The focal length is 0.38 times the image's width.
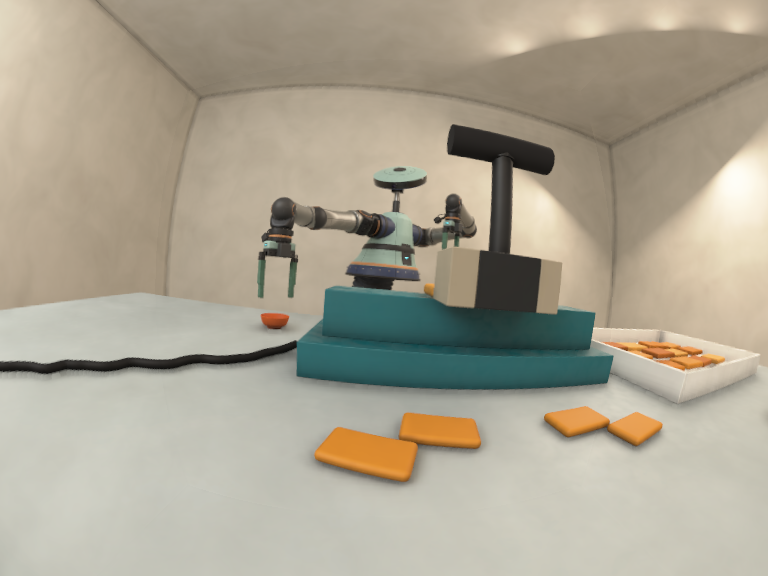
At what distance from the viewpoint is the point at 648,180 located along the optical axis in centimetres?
176.1

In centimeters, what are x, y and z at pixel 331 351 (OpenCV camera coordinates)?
(-8.0, 9.7, 43.2)

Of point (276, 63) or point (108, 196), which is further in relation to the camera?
point (276, 63)

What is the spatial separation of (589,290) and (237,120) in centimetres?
372.2

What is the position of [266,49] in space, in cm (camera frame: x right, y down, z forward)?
(-90.6, -183.8, 158.2)

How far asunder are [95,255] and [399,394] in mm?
2289

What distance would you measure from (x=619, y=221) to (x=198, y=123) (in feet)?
14.243

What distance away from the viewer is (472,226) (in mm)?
1298

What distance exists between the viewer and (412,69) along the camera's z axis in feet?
6.127

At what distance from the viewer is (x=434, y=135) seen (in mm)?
2222

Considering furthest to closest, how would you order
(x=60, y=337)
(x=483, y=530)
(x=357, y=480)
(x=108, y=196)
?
(x=108, y=196), (x=60, y=337), (x=357, y=480), (x=483, y=530)

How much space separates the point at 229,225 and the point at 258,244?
0.341m

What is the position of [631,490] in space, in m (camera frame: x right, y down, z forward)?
(0.235, 0.192, 0.155)

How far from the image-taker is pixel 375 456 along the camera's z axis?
0.232m

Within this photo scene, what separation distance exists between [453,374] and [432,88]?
253.8cm

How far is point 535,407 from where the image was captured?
37.0 cm

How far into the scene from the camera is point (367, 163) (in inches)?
87.67

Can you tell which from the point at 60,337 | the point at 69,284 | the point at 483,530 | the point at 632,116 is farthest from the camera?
the point at 632,116

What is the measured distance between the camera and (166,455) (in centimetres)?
17.9

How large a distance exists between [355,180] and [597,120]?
93.95 inches

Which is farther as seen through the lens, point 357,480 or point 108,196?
point 108,196

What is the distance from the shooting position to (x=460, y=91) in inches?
82.20

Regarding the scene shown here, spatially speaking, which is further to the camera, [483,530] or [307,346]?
[307,346]
